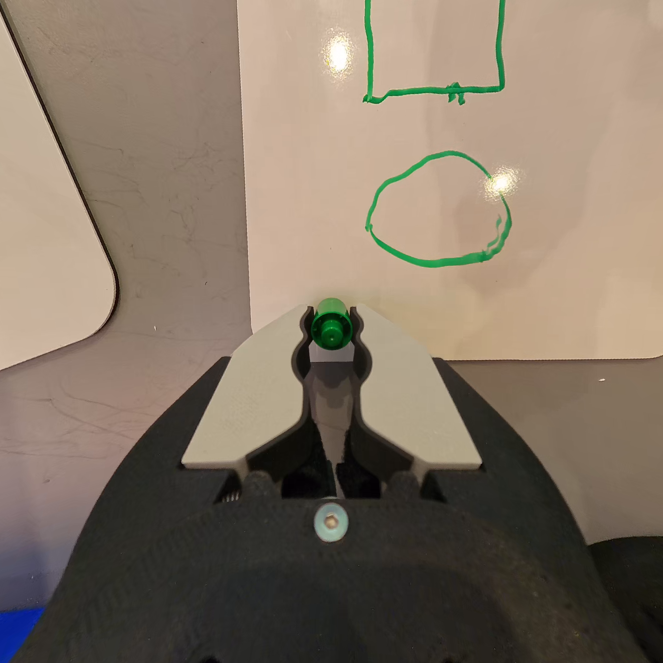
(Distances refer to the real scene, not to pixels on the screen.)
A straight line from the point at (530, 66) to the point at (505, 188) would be 0.056 meters long.
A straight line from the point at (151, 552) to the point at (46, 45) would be 0.227 meters long.
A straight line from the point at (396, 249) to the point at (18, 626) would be 0.292 meters long.
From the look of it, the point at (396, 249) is 0.144 meters from the camera.
